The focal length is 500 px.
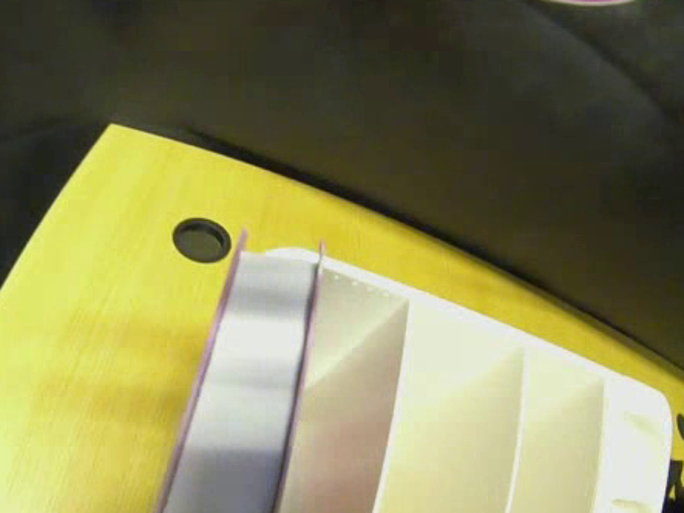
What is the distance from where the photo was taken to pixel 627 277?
0.52 metres

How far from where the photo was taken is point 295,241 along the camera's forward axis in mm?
498

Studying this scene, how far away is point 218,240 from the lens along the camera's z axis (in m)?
0.45

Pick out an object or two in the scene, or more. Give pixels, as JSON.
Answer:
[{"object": "white bookshelf", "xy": [465, 461]}, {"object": "tabletop", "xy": [203, 240]}, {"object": "yellow table", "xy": [33, 430]}]

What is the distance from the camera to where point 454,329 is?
0.26m
